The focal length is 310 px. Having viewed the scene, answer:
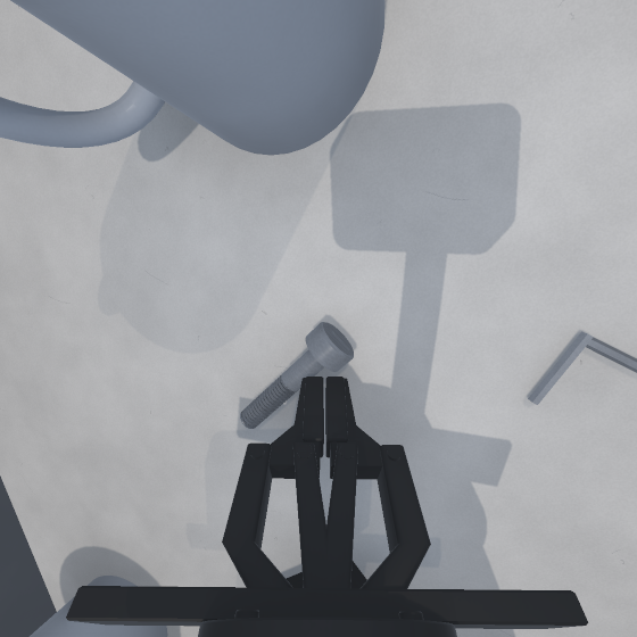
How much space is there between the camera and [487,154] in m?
0.11

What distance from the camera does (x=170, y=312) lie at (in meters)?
0.15

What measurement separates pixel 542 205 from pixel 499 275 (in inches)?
1.03

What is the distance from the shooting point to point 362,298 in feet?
0.42

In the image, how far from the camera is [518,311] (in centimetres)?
11.4

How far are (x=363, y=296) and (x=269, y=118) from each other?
0.07 m

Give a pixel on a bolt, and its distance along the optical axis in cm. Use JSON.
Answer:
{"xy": [300, 370], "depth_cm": 12.4}

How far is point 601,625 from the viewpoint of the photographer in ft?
0.43

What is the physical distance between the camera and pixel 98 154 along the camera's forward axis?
143 millimetres

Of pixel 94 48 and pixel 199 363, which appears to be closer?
pixel 94 48

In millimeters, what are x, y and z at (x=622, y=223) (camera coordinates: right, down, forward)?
(99, -31, 102)

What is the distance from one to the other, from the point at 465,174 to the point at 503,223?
22 mm

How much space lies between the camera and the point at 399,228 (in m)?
0.12

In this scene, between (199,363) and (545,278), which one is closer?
(545,278)

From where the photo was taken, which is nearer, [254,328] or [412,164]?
[412,164]

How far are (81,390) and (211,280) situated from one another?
107 millimetres

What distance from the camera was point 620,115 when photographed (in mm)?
97

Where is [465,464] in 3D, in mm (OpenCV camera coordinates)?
(62, 61, 131)
